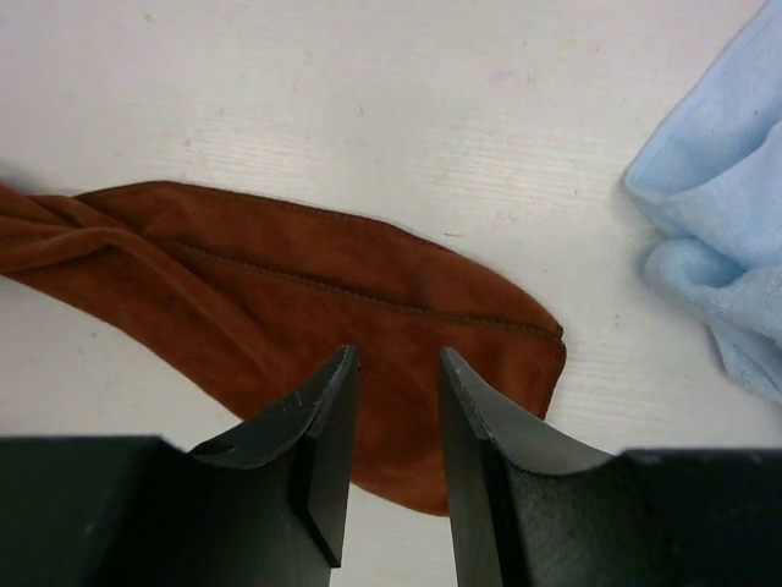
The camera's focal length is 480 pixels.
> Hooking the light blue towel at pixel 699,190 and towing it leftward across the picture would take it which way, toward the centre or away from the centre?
toward the centre
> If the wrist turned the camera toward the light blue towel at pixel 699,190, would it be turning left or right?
right
